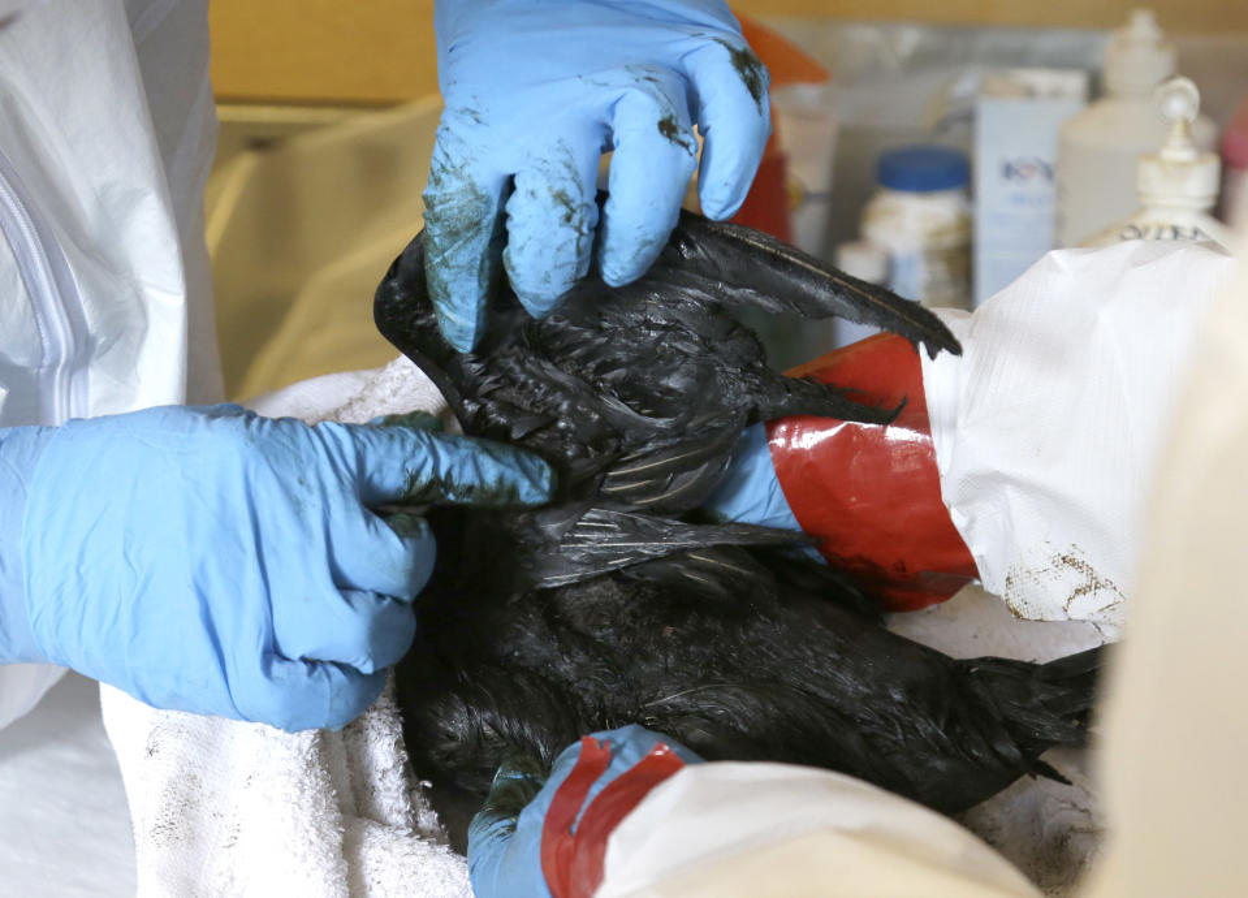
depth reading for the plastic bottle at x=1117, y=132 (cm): 91.2
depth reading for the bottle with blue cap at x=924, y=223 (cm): 100.3
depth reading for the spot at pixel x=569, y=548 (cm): 58.0
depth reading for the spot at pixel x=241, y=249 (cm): 110.2
